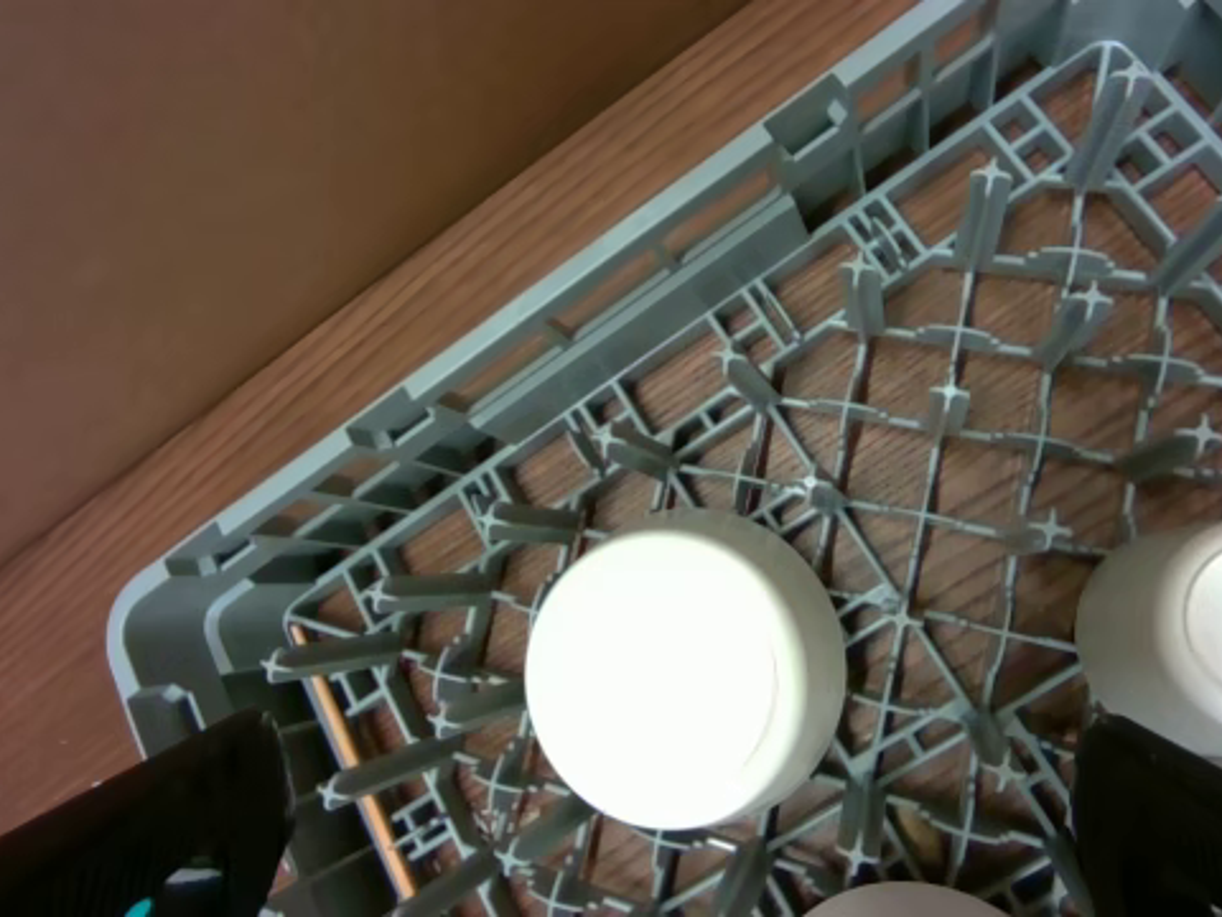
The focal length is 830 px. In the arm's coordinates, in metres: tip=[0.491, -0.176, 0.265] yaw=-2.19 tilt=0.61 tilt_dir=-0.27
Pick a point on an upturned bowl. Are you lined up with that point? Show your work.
Upturned bowl: at (686, 668)
Where the gripper would land, going straight down: (812, 639)
Error right in the image ~ -0.040 m
Error up in the image ~ -0.009 m
Image right, in the arm's axes = (cos(yaw), sin(yaw)) = (cos(-2.19), sin(-2.19)) = (-0.580, -0.814)
Image up, in the arm's axes = (-sin(yaw), cos(yaw)) = (0.814, -0.580)
Move = error right * image right + error up * image up = -0.040 * (-0.580, -0.814) + (-0.009) * (0.814, -0.580) = (0.016, 0.038) m
New position = tip + move = (0.491, -0.176) + (0.016, 0.038) = (0.507, -0.138) m
Distance to move = sqrt(0.016**2 + 0.038**2) = 0.041 m
Lined up (within 0.02 m)? 0.041 >= 0.02, so no
